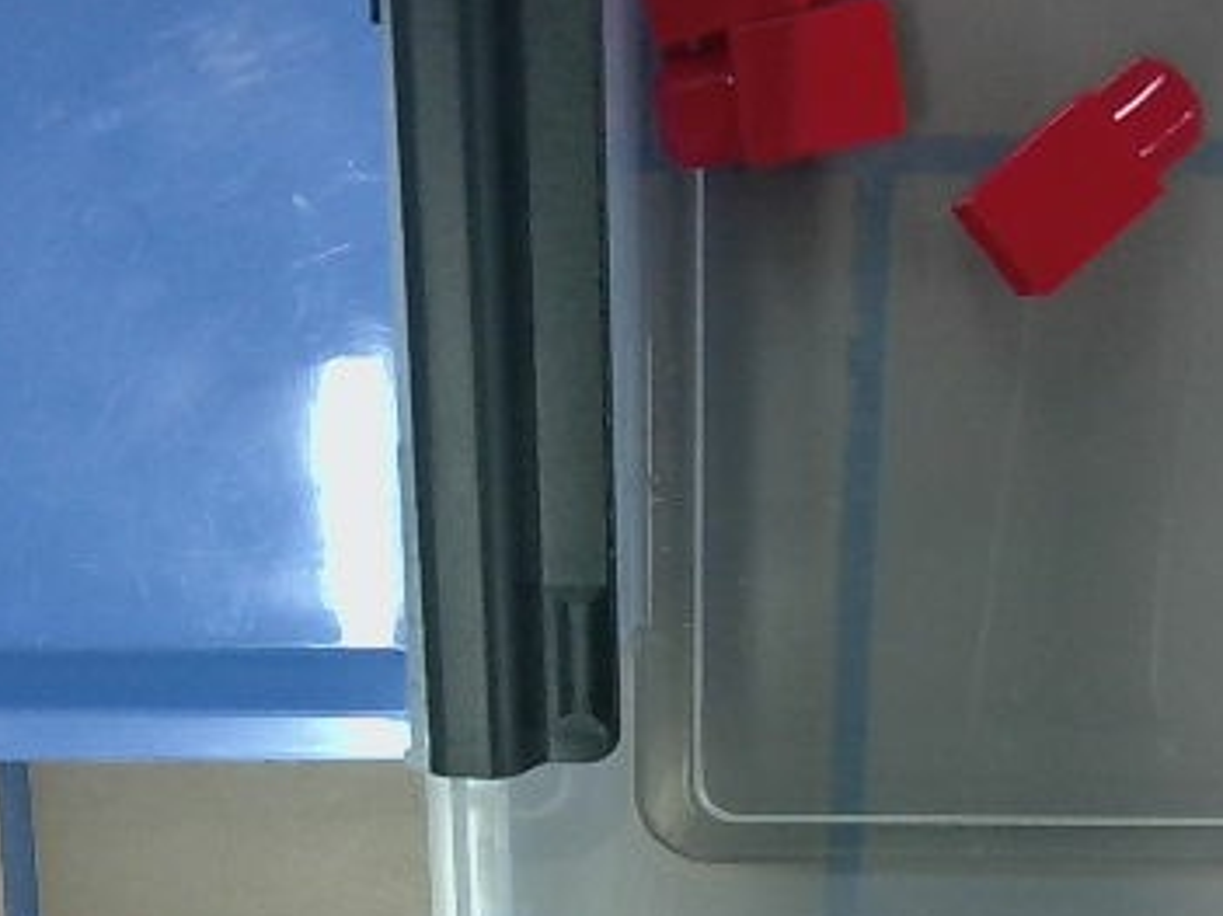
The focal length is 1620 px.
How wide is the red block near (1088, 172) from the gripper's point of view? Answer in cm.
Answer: 3.1 centimeters
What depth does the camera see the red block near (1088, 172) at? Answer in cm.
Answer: 37.7 centimeters
